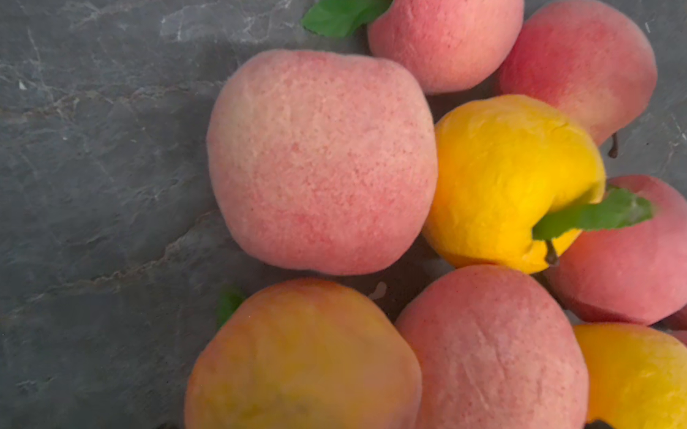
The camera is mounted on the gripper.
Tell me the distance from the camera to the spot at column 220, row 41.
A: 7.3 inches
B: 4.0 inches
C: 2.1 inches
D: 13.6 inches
A

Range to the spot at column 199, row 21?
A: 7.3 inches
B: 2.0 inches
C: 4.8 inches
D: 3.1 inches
A

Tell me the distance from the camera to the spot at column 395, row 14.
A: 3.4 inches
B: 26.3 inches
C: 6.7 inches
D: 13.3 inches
C

